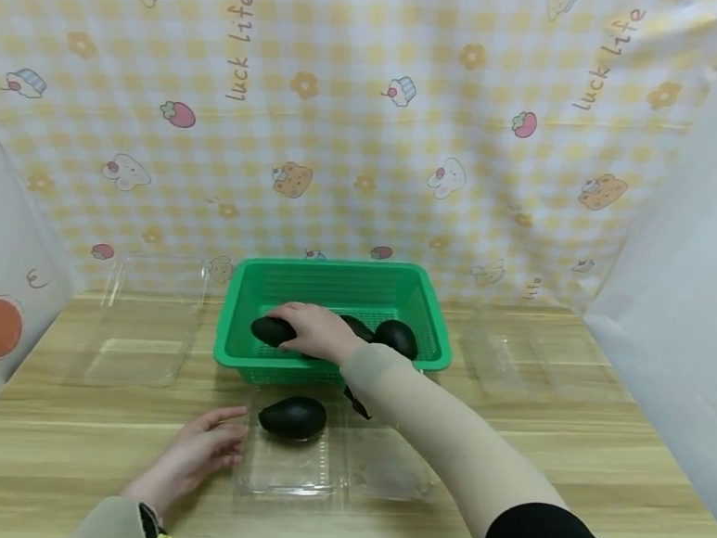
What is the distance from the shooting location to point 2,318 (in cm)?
64.9

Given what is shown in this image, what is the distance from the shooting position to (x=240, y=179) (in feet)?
2.217

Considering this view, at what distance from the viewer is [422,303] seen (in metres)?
0.751

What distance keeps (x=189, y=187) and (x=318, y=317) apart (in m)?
0.321

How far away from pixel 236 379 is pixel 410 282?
35.3 centimetres

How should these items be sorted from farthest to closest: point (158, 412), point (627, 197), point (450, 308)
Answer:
point (450, 308) > point (627, 197) > point (158, 412)

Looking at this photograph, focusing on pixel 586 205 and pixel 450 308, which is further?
pixel 450 308

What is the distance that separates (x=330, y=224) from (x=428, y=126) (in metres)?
0.241

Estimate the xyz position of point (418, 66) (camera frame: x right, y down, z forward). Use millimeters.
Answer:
(80, -298, 566)

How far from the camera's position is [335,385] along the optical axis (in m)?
0.615

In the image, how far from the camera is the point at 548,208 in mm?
719

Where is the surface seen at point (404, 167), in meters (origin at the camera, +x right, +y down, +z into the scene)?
(0.068, -0.170, 0.649)

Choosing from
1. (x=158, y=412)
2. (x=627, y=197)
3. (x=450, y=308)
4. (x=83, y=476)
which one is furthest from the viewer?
(x=450, y=308)

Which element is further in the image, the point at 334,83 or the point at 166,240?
the point at 166,240

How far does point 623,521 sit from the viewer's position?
1.909ft

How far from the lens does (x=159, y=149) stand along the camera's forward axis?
2.077 ft

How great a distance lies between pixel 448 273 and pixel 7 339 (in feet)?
2.467

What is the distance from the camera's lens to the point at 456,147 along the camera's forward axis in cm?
65.5

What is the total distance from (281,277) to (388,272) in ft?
0.665

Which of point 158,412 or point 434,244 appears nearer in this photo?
point 158,412

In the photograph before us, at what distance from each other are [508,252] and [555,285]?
0.450 feet

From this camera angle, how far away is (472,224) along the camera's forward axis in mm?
741

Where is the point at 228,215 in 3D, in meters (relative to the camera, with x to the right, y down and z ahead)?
(-0.219, -0.101, 0.720)
